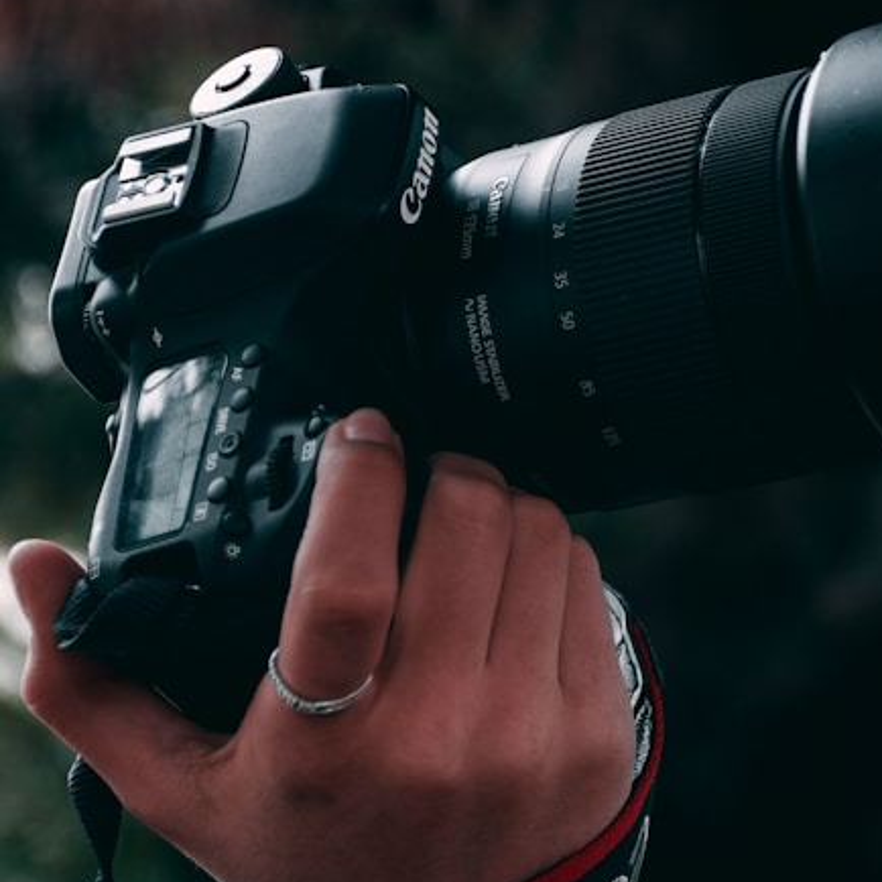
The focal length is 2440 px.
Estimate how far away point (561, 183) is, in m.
0.486
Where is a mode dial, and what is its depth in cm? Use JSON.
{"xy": [246, 82], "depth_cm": 50.0}
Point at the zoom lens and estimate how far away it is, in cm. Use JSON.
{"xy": [777, 277], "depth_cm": 46.1}
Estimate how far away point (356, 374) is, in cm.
47.0
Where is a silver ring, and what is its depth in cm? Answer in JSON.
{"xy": [303, 700], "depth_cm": 42.1}
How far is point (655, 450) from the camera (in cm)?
48.2
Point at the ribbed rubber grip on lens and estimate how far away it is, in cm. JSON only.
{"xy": [687, 253], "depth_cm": 47.4}
